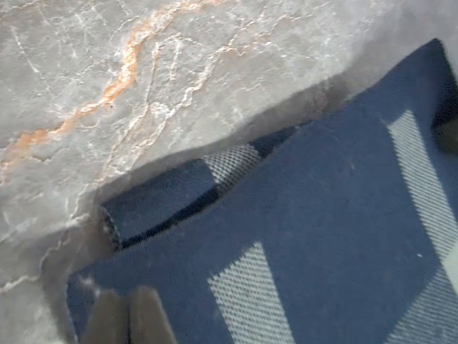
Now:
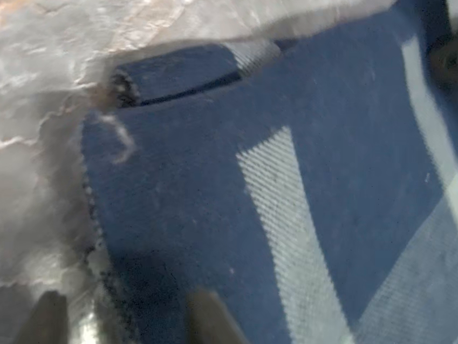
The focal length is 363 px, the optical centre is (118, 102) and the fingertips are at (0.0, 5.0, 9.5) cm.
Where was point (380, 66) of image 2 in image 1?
[361, 155]
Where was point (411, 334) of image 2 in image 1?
out of view
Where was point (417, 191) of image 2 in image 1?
[408, 270]
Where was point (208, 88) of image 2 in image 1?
[182, 217]
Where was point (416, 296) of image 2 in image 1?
out of view
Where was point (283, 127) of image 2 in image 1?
[254, 243]
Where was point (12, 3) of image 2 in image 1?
[13, 161]
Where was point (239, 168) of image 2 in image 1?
[211, 292]
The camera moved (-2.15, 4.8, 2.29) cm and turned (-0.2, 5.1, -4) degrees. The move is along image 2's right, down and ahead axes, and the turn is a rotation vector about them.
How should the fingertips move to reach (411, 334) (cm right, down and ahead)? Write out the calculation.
In image 1: out of view, so can't triangulate
Estimated depth ≈ 16.8 cm
Right of the camera ≈ 13.6 cm
Down from the camera ≈ 10.1 cm
From the fingertips = (right, down, depth) - fingertips = (13.6, 10.1, 16.8) - (0.0, 5.0, 9.5) = (13.6, 5.1, 7.3) cm
Between the fingers? no
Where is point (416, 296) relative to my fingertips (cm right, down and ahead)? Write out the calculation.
In image 1: out of view, so can't triangulate
Estimated depth ≈ 17.6 cm
Right of the camera ≈ 14.4 cm
Down from the camera ≈ 8.8 cm
From the fingertips = (right, down, depth) - fingertips = (14.4, 8.8, 17.6) - (0.0, 5.0, 9.5) = (14.4, 3.8, 8.1) cm
Between the fingers? no
